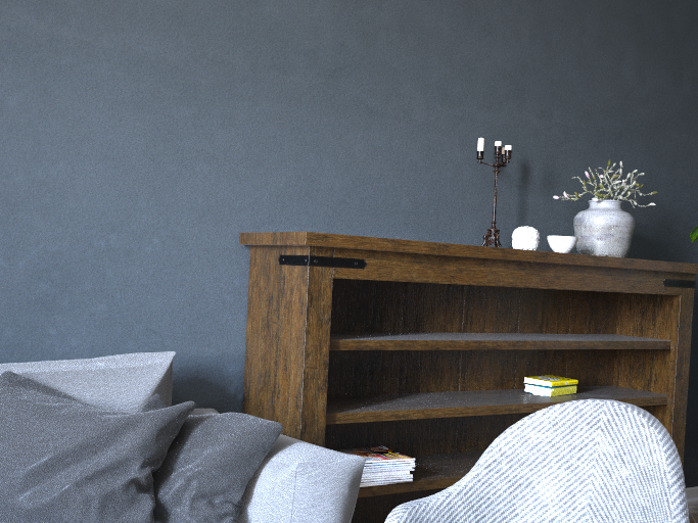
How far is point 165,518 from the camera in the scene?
7.20ft

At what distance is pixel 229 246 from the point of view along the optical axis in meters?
3.05

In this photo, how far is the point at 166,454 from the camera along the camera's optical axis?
2246 mm

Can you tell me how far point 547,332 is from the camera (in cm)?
378

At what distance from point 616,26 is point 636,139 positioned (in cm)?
51

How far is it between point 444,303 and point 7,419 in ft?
5.76

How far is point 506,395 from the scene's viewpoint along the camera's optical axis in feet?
11.4

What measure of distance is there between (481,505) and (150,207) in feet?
4.95

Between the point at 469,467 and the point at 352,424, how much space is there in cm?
46

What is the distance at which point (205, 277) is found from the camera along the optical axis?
9.88 feet

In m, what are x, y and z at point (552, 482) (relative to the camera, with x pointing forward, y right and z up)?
(1.91, 0.44, -0.48)

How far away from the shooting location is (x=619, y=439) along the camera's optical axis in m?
1.83

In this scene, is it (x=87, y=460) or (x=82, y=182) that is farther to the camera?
(x=82, y=182)

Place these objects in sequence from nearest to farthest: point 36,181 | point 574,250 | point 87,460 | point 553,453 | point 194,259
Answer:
point 553,453
point 87,460
point 36,181
point 194,259
point 574,250

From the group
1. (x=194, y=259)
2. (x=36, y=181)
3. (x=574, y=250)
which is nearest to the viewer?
(x=36, y=181)

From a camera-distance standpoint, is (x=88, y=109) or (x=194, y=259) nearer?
(x=88, y=109)

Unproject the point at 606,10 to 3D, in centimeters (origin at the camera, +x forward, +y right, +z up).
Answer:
(399, 113, 110)

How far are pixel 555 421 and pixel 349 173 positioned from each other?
159cm

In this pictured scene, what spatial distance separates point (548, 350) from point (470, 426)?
0.51m

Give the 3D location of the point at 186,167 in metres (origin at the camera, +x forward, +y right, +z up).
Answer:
(2.97, -0.52, 0.30)

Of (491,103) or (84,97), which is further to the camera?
(491,103)

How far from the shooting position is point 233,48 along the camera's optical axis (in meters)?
3.05

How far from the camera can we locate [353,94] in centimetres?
330
